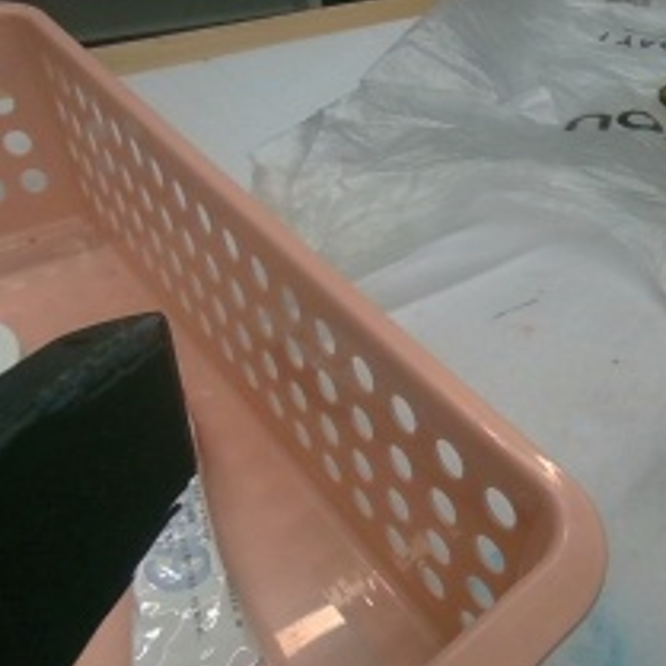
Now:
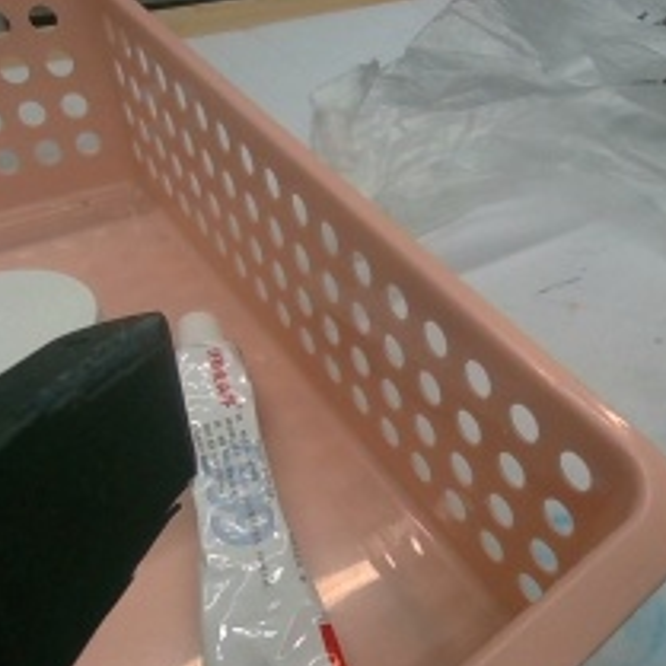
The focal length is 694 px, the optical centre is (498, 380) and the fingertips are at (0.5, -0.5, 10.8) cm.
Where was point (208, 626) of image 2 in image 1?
out of view
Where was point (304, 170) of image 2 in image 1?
[231, 205]
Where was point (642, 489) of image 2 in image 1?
[559, 523]
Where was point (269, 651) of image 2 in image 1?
out of view
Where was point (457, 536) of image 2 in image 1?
[401, 573]
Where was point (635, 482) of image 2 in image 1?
[553, 517]
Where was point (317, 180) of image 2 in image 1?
[243, 215]
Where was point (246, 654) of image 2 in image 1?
out of view
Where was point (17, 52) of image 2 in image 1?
out of view
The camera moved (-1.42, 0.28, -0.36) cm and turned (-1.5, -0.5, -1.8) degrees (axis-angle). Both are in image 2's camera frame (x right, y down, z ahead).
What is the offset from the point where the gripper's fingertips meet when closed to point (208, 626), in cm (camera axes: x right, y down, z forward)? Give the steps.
Match in image 1: out of view, so can't triangulate
Depth by eye ≈ 16.4 cm
Right of the camera = (x - centre x) * depth / focal length = (208 - 498) * 16.4 / 694 = -6.9 cm
Down from the camera = (y - centre y) * depth / focal length = (626 - 380) * 16.4 / 694 = 5.8 cm
From the fingertips = (right, down, depth) - fingertips = (-6.9, 5.8, 16.4) - (0.5, -0.5, 10.8) = (-7.4, 6.3, 5.6) cm
Would closing now pinch that exact spot? no
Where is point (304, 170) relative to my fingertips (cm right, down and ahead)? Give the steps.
Match in image 1: (231, 205)
Lens distortion: small
Without the rotation = (231, 205) rotated by (1.5, 0.5, 1.8) degrees = (242, 178)
Parallax in x = 242 - 304 = -62 px
Pixels from centre = 242 - 498 = -256 px
Depth = (focal length * move right - pixels from centre * move ahead) / parallax = (694 * (-1.42) - (-256) * (-0.36)) / (-62) = (-985.48 - 92.16) / (-62) = -1077.64 / (-62) = 17.4 cm
Right of the camera = (x - centre x) * depth / focal length = (304 - 498) * 17.4 / 694 = -4.9 cm
Down from the camera = (y - centre y) * depth / focal length = (170 - 380) * 17.4 / 694 = -5.3 cm
From the fingertips = (right, down, depth) - fingertips = (-4.9, -5.3, 17.4) - (0.5, -0.5, 10.8) = (-5.4, -4.8, 6.6) cm
Would closing now pinch that exact spot? no
